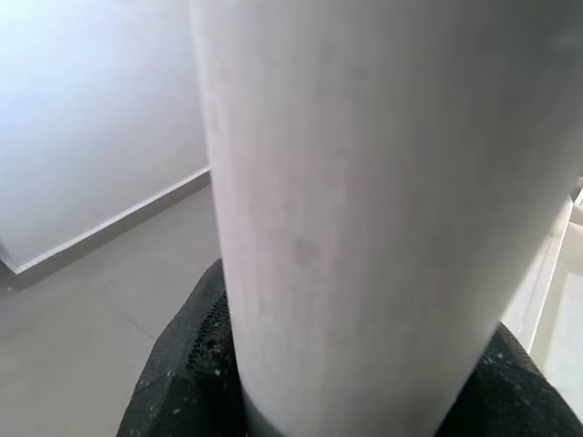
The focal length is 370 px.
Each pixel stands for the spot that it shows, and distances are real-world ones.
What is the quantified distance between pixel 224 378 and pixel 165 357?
0.01m

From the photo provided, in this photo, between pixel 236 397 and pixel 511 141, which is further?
pixel 236 397

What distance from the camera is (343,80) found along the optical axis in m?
0.04

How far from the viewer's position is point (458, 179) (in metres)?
0.04

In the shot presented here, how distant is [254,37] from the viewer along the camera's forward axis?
4.0cm

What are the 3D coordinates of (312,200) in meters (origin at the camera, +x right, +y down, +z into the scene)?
(0.003, -0.002, 0.047)

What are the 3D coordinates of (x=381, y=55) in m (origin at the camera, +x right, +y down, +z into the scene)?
(0.009, -0.016, 0.038)

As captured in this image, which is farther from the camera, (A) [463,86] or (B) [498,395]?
(B) [498,395]

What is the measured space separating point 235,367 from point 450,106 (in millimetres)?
52

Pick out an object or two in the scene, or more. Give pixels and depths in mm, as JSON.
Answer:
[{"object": "leg", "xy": [383, 210], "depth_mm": 46}]

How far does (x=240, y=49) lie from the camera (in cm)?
4.2

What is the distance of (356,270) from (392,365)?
0.071 ft

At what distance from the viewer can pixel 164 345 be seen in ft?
0.21

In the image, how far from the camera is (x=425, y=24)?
0.04 meters

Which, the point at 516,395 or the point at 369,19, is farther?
the point at 516,395

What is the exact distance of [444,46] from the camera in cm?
3.8

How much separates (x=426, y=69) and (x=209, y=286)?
5.4 centimetres

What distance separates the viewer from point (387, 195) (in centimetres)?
4.5
